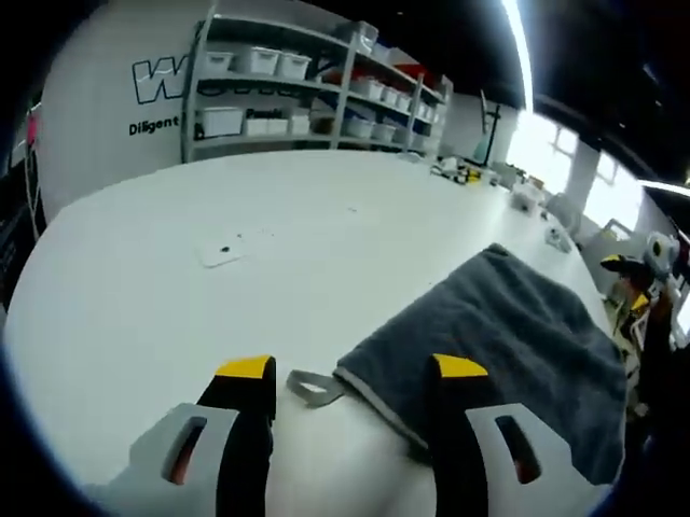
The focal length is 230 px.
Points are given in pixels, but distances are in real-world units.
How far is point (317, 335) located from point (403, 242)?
8.00 inches

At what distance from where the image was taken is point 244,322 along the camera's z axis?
0.168 m

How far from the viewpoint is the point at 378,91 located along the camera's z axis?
7.553 ft

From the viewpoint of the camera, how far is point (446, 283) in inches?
9.18

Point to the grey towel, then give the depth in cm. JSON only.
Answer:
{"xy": [496, 350], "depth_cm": 15.9}

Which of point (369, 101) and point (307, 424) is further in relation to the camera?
point (369, 101)

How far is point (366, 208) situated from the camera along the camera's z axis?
1.358 feet

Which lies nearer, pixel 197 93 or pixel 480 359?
pixel 480 359

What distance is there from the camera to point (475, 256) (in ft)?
0.945

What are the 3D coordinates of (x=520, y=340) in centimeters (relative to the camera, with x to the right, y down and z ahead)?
(17.2, 8.3, 17.1)

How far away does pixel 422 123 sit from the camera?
3769mm

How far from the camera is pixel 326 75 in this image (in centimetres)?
224.3

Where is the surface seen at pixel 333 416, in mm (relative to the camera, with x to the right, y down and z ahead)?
(-10, 101, 120)

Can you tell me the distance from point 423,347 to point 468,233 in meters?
0.334

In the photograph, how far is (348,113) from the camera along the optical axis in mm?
2888

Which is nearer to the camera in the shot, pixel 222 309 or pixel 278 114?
pixel 222 309

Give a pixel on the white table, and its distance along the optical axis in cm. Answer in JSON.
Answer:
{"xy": [194, 291], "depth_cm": 18.0}

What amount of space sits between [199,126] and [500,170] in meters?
3.341

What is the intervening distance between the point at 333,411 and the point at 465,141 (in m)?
5.812
